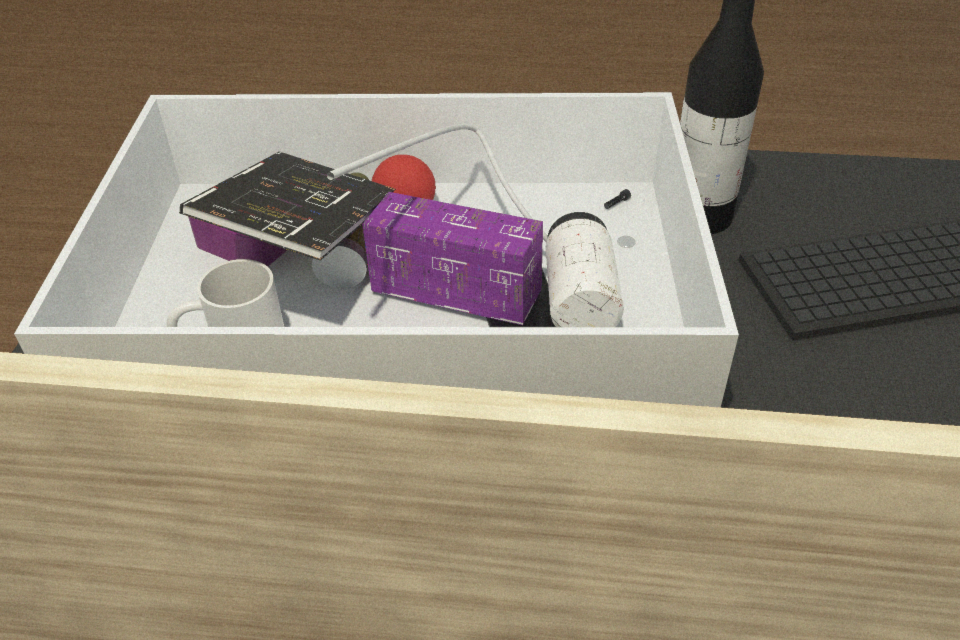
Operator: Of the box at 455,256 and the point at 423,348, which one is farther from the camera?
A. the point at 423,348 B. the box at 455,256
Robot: B
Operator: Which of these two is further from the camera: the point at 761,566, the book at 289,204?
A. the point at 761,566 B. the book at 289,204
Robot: B
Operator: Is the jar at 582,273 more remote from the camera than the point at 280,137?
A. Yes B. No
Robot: B
